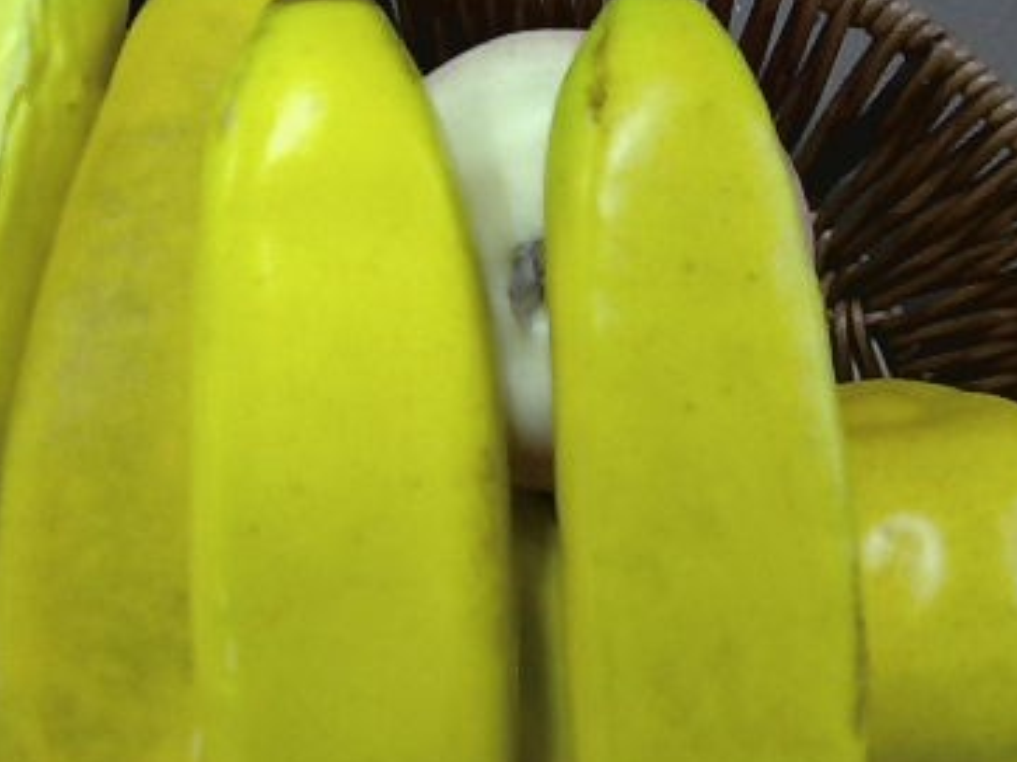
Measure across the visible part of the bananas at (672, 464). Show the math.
Physical size ≈ 3.6 cm
Endpoints: (556, 470), (845, 457)
Size in the image = √((845 - 556)² + (470 - 457)²) = 289 px
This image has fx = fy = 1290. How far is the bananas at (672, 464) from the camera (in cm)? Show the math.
Depth = focal length · physical size / size in the image = 1290 · 3.6 / 289 = 16.1 cm
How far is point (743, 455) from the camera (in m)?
0.157
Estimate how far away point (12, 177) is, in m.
0.193
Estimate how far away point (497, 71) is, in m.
0.203
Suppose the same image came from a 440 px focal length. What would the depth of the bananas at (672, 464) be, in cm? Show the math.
Depth = focal length · physical size / size in the image = 440 · 3.6 / 289 = 5.5 cm
